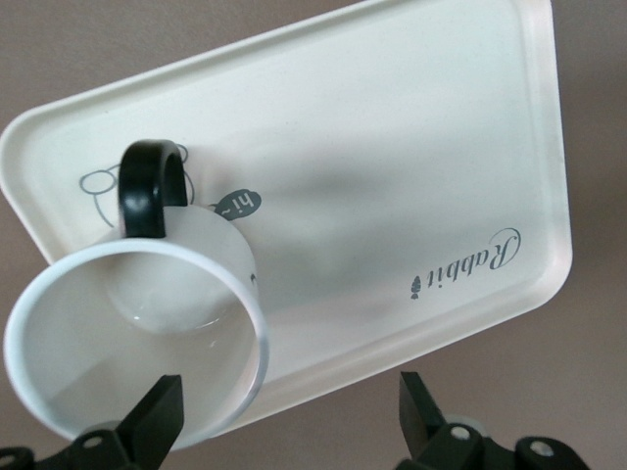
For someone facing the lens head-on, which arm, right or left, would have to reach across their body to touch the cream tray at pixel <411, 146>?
right

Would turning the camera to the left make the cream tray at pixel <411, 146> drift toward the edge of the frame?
yes

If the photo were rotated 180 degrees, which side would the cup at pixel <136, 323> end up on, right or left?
right

